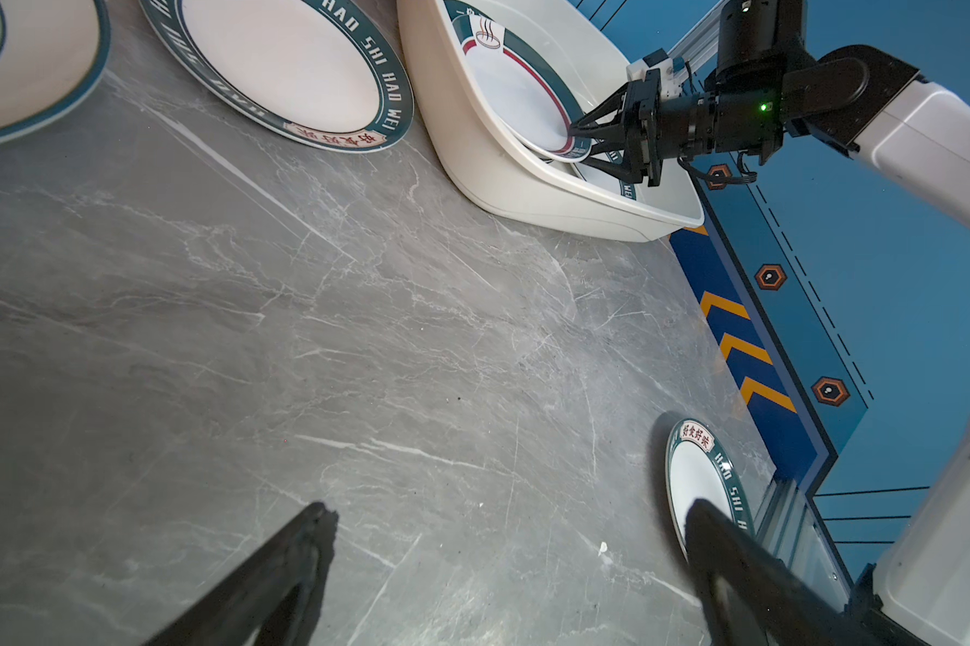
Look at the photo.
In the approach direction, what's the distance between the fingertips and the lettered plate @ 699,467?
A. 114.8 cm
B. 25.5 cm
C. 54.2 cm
B.
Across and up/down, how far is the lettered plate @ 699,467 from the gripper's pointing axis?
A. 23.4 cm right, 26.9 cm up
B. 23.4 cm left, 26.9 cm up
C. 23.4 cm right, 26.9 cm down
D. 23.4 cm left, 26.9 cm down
C.
